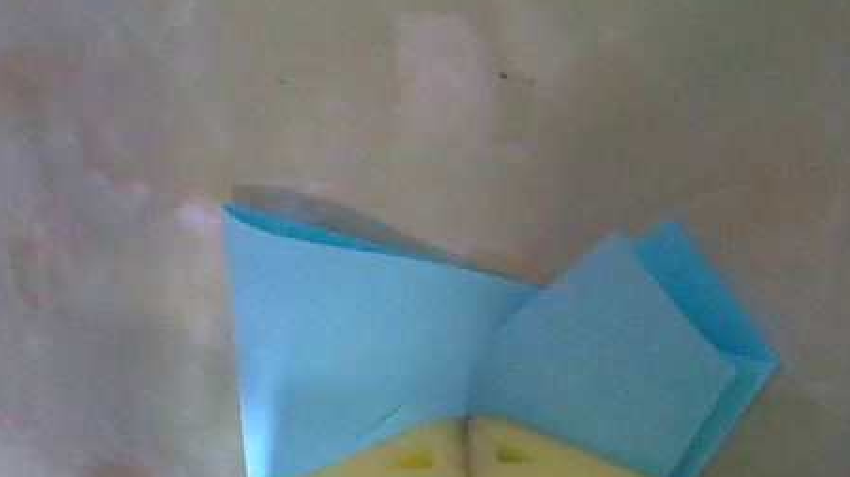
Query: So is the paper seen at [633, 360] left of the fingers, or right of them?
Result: Confirmed: right.
